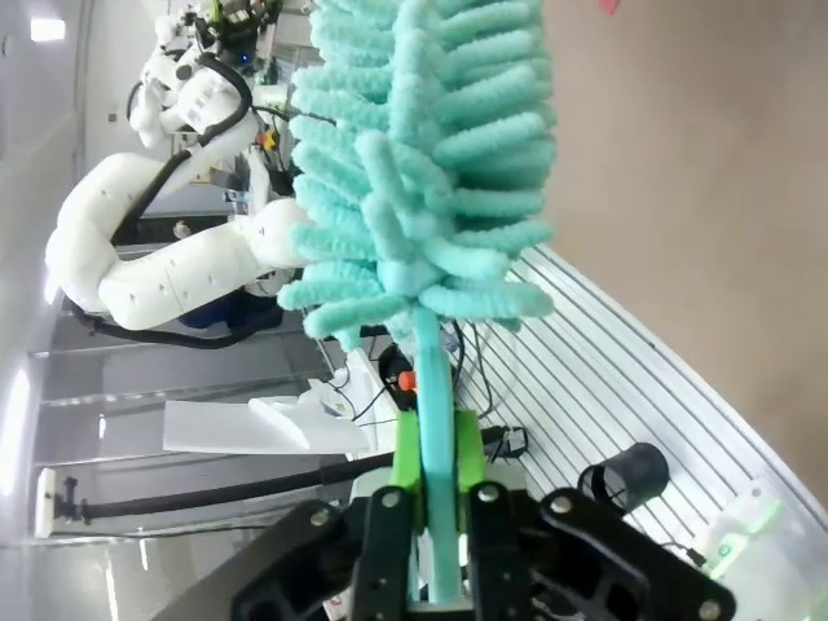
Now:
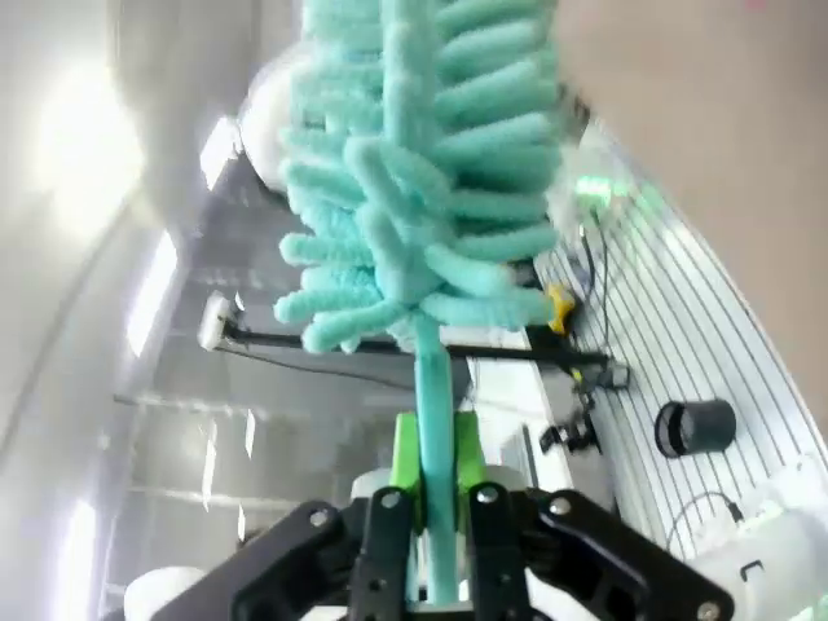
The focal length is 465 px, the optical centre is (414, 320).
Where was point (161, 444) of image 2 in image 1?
[54, 588]
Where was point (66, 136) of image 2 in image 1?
out of view
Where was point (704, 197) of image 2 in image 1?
[589, 233]
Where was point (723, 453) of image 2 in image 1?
[662, 499]
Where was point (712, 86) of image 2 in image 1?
[578, 102]
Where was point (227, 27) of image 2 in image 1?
[47, 124]
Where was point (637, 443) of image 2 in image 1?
hidden
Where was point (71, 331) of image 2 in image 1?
out of view
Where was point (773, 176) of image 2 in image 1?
[675, 194]
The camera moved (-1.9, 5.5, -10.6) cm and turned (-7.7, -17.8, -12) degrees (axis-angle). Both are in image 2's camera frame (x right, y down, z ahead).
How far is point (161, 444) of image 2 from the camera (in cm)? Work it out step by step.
Match in image 1: (54, 588)
Lens distortion: too large to triangulate
Depth ≈ 249.3 cm
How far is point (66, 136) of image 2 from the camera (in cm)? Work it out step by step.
Match in image 1: out of view, so can't triangulate
Depth ≈ 167.7 cm
